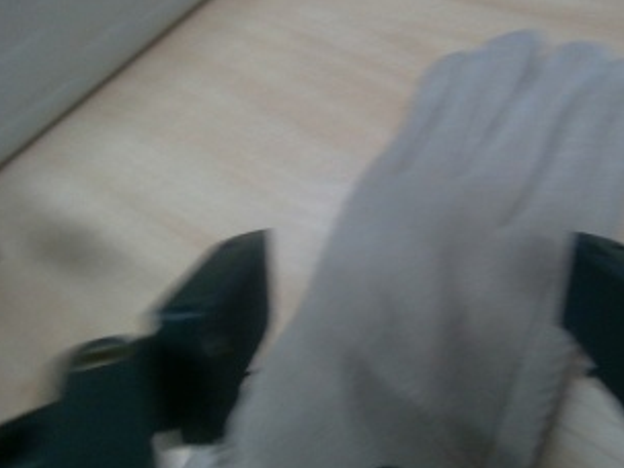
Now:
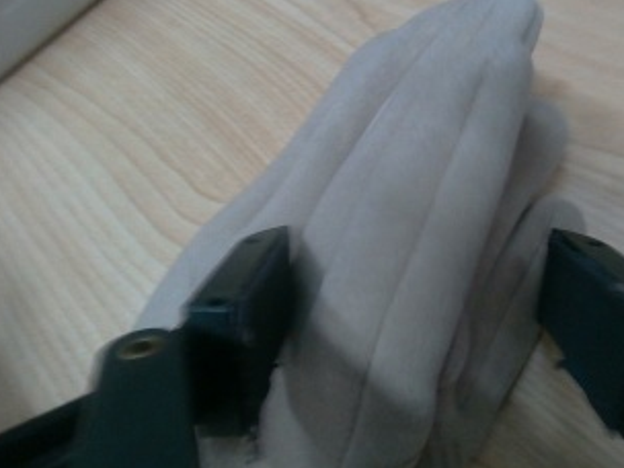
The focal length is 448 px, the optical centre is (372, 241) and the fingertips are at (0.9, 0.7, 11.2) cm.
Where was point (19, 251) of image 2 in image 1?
[141, 246]
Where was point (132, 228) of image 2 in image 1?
[256, 212]
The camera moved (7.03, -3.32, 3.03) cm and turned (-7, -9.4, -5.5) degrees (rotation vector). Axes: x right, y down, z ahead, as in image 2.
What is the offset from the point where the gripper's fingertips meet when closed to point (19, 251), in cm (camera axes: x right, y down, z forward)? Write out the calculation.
Same point in image 1: (141, 246)
Lens distortion: small
With the camera's turn undone = (141, 246) rotated by (7, 9.4, 5.5) degrees = (229, 175)
Shift in x = 229 - 19 = 210 px
Pixels from centre = 229 - 372 = -143 px
Depth = (focal length * move right - pixels from centre * move ahead) / shift = (448 * 7.03 - (-143) * 3.03) / 210 = (3149.44 - (-433.29)) / 210 = 3582.73 / 210 = 17.1 cm
Right of the camera ~ -13.7 cm
Down from the camera ~ 0.4 cm
From the fingertips = (right, down, depth) - fingertips = (-13.7, 0.4, 17.1) - (0.9, 0.7, 11.2) = (-14.6, -0.3, 5.9) cm
Between the fingers? no
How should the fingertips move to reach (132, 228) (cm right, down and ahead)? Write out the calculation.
Same point in image 1: (256, 212)
Lens distortion: small
With the camera's turn undone = (256, 212) rotated by (7, 9.4, 5.5) degrees = (336, 150)
Shift in x = 336 - 132 = 204 px
Pixels from centre = 336 - 372 = -36 px
Depth = (focal length * move right - pixels from centre * move ahead) / shift = (448 * 7.03 - (-36) * 3.03) / 204 = (3149.44 - (-109.08)) / 204 = 3258.52 / 204 = 16.0 cm
Right of the camera = (x - centre x) * depth / focal length = (132 - 372) * 16.0 / 448 = -8.6 cm
Down from the camera = (y - centre y) * depth / focal length = (228 - 241) * 16.0 / 448 = -0.5 cm
From the fingertips = (right, down, depth) - fingertips = (-8.6, -0.5, 16.0) - (0.9, 0.7, 11.2) = (-9.5, -1.2, 4.8) cm
Between the fingers? no
